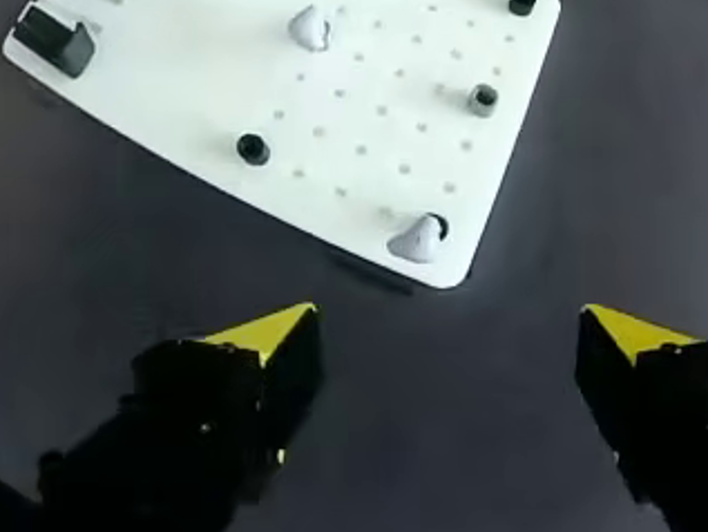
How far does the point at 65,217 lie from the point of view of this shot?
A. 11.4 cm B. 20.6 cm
B. 20.6 cm
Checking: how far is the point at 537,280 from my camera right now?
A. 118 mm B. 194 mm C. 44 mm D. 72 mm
B. 194 mm
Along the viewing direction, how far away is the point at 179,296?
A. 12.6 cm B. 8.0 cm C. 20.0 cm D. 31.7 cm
C. 20.0 cm
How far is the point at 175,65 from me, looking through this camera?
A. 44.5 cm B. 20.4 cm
B. 20.4 cm
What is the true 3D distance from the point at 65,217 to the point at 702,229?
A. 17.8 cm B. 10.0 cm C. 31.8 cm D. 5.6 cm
C. 31.8 cm
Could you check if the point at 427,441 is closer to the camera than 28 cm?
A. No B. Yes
B. Yes
